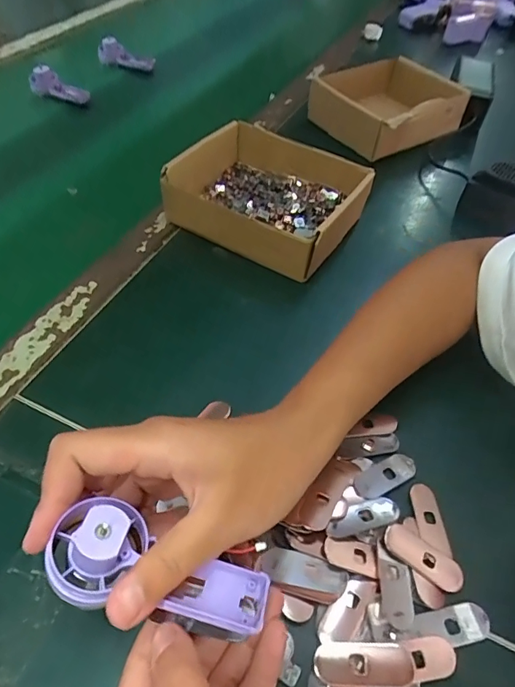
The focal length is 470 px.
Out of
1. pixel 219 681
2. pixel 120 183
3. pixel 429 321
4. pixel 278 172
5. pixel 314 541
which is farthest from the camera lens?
pixel 120 183

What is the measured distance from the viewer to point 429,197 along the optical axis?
0.541 m

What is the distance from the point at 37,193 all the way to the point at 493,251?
0.615m

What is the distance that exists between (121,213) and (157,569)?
64.4cm

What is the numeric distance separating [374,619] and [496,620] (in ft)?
0.327

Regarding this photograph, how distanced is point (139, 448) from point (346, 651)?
160 millimetres

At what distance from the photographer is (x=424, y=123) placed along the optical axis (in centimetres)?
59.6

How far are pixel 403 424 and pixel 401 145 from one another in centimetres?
40.1

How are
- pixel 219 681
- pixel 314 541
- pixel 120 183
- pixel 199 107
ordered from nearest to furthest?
pixel 219 681
pixel 314 541
pixel 120 183
pixel 199 107

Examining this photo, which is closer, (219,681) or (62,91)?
(219,681)

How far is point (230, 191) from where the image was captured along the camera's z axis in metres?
0.501

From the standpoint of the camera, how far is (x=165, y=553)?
18.4 centimetres

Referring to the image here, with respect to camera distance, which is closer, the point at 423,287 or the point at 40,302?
the point at 423,287

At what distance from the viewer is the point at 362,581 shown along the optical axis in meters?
0.267

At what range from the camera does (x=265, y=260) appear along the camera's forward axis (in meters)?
0.432

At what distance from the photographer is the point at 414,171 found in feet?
1.894

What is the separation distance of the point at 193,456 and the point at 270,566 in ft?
0.340

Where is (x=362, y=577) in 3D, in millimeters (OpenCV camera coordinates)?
(61, 135, 268)

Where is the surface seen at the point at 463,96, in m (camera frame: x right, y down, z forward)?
(0.267, -0.321, 0.606)

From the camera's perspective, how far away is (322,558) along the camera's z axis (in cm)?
27.1

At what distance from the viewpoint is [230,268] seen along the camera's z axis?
437mm

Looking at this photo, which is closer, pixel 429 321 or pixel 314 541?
pixel 314 541

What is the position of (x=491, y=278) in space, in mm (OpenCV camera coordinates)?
(161, -45, 321)
